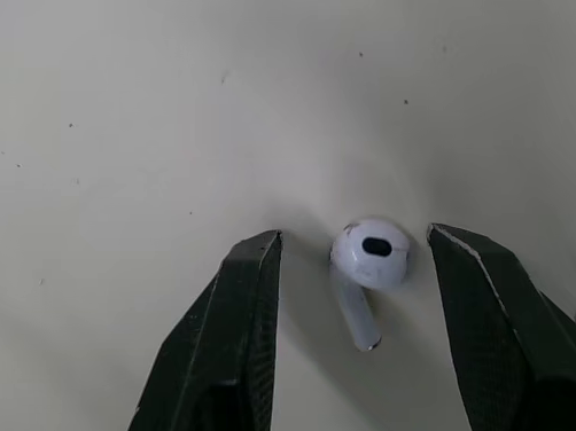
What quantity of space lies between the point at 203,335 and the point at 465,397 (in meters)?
0.05

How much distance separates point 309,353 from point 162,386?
51mm

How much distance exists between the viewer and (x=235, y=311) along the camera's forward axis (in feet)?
0.23

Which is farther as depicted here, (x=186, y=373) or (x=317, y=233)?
(x=317, y=233)

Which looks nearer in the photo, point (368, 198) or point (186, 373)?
point (186, 373)

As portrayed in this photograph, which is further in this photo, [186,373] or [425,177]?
[425,177]

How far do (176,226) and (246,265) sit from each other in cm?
4.0

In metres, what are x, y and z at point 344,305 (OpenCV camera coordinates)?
(0.013, 0.020, 0.101)

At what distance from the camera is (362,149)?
100 millimetres

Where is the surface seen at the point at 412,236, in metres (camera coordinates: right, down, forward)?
(0.029, 0.005, 0.102)

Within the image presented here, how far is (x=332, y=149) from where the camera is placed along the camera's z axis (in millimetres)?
102

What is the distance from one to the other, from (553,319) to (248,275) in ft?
0.15

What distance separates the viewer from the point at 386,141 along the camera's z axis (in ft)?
0.33

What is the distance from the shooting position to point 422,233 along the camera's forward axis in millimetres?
101

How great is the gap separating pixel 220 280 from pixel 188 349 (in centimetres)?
1.3

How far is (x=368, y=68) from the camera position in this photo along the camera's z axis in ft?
0.32

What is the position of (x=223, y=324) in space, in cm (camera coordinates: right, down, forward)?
(-1.0, 1.6, 6.8)

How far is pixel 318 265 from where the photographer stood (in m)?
0.11

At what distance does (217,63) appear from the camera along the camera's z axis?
0.338ft

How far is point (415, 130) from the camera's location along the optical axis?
9.8 centimetres

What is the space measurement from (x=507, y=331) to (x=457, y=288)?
20 millimetres
